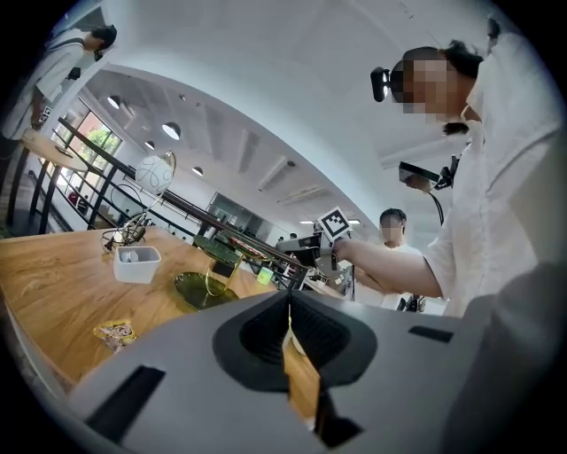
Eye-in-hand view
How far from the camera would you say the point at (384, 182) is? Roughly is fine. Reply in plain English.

Judging by eye, the point at (384, 182) is 2.4 m from the camera.

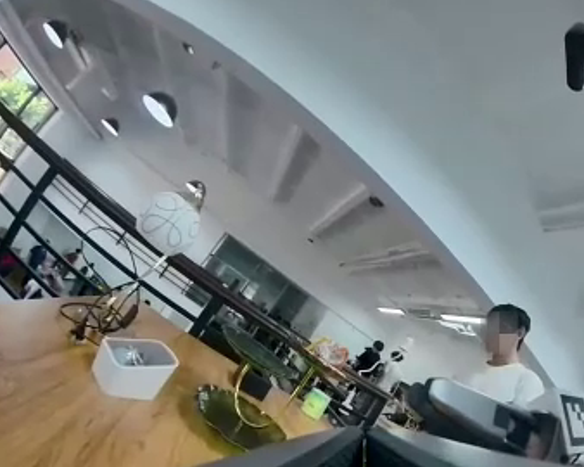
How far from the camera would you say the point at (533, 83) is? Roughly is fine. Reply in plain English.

Judging by eye, the point at (533, 83) is 1.6 m from the camera.

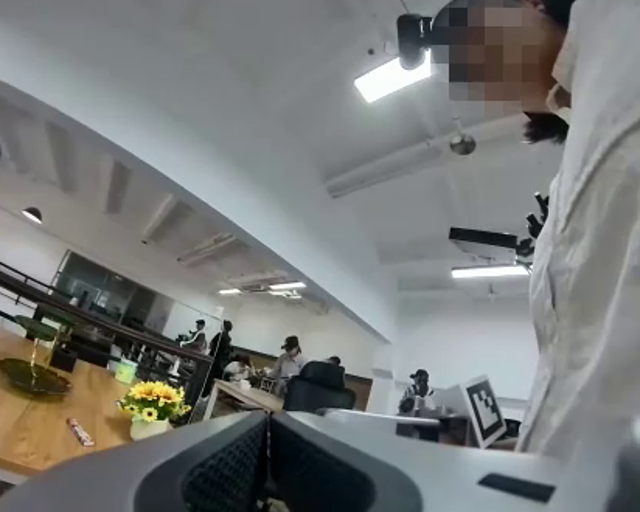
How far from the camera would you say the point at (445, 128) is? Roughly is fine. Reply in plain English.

Judging by eye, the point at (445, 128) is 2.3 m from the camera.

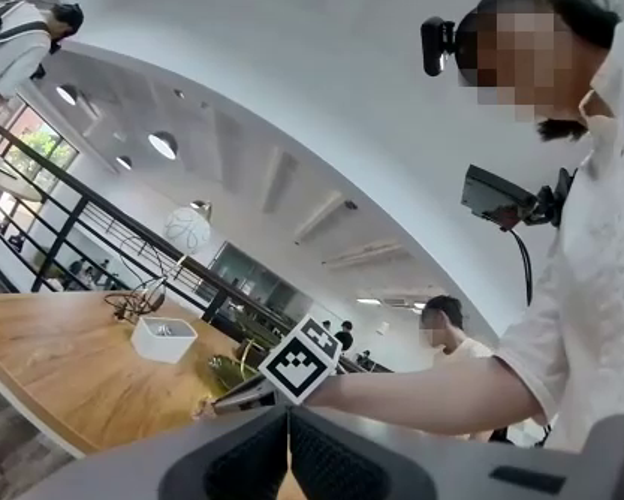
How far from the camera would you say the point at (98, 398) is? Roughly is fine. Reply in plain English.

Judging by eye, the point at (98, 398) is 0.2 m from the camera.

